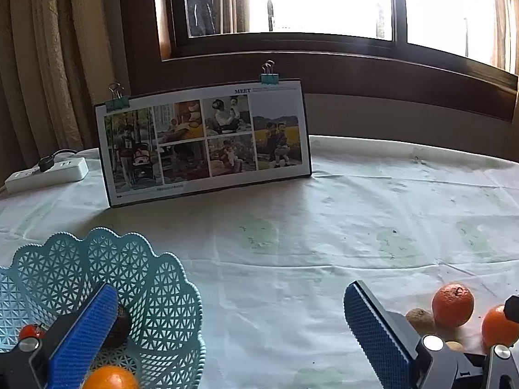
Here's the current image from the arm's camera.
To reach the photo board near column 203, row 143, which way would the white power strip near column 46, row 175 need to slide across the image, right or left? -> Right.
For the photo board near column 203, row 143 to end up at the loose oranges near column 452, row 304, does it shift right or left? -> Right.
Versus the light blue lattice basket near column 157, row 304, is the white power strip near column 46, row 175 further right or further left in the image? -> Left.
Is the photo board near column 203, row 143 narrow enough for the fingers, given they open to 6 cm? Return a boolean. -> False
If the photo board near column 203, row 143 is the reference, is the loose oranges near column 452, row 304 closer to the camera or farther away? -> Closer.
